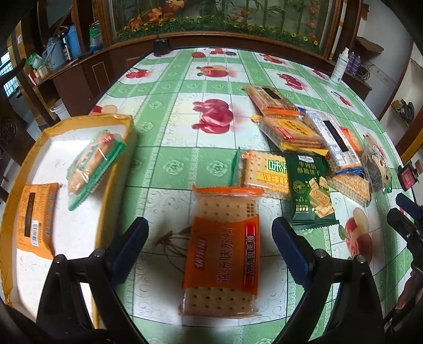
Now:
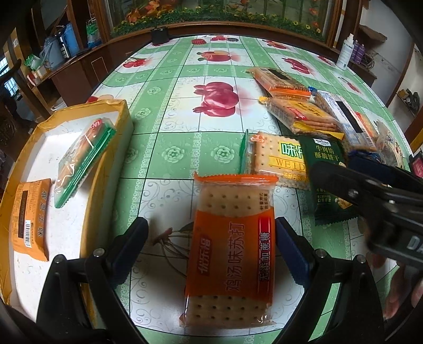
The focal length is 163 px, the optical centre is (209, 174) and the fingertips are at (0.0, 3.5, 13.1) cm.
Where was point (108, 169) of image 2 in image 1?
[117, 178]
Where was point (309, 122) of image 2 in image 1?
[295, 141]
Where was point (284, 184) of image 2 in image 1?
[269, 195]
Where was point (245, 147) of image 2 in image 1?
[236, 163]
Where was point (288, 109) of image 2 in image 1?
[277, 129]
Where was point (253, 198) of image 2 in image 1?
[241, 207]
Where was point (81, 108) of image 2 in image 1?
[89, 119]
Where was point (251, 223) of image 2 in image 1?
[239, 228]
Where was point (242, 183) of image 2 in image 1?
[233, 194]
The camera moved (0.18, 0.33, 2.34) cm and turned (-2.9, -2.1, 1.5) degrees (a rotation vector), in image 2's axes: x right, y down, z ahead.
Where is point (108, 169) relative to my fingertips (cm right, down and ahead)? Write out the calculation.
In image 1: (117, 178)
Lens distortion: too large to triangulate
Depth ≈ 11.4 cm
Right of the camera ≈ -8.2 cm
Down from the camera ≈ -0.4 cm
Offset = (right, down, depth) − fingertips = (-8.2, -0.4, 11.4) − (0.0, 3.5, 13.1) = (-8.2, -3.9, -1.7) cm
Between the fingers? no
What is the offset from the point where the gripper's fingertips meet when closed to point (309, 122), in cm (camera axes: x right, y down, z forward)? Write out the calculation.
In image 1: (295, 141)
Lens distortion: too large to triangulate
Depth ≈ 13.2 cm
Right of the camera ≈ 9.7 cm
Down from the camera ≈ -5.1 cm
Offset = (right, down, depth) − fingertips = (9.7, -5.1, 13.2) − (0.0, 3.5, 13.1) = (9.7, -8.6, 0.1) cm
Between the fingers? no
